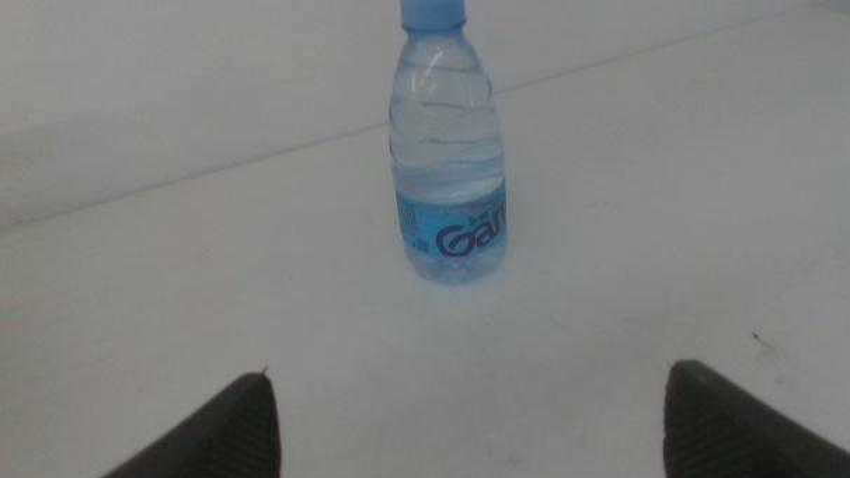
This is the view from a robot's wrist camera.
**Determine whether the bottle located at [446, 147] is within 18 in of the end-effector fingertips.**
yes

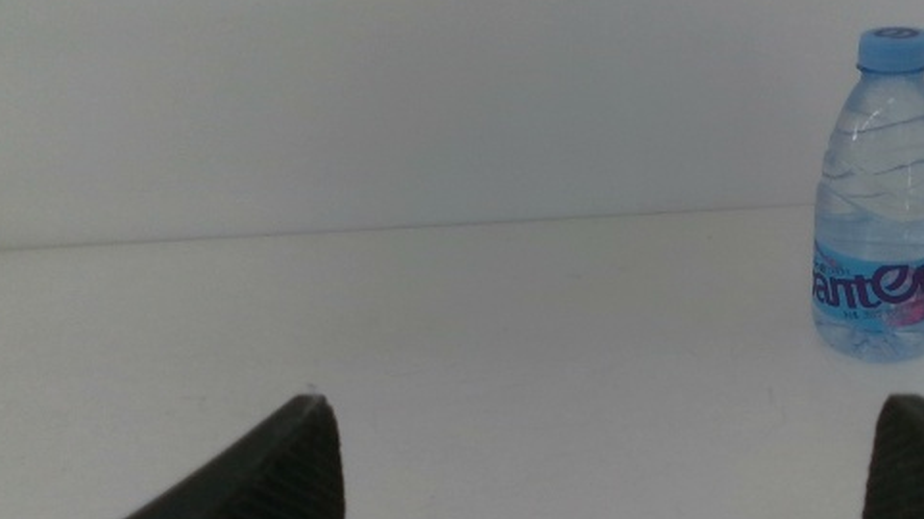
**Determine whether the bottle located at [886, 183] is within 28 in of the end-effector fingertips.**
yes

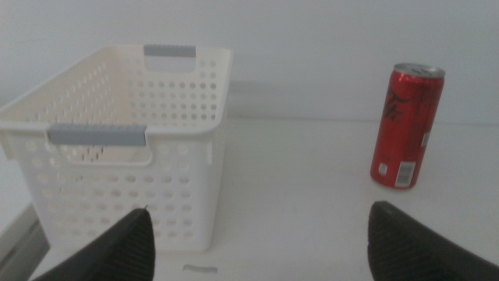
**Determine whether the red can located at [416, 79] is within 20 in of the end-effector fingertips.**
yes

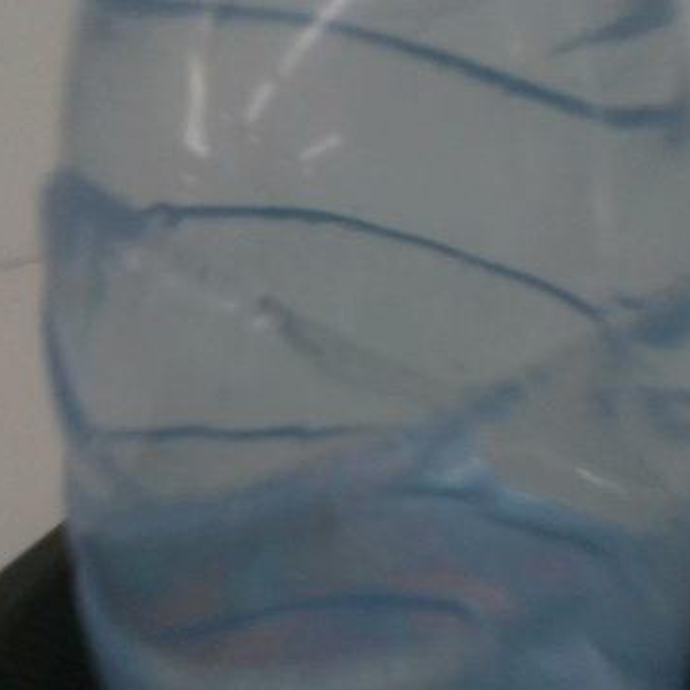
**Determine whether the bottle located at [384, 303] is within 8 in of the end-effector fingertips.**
yes

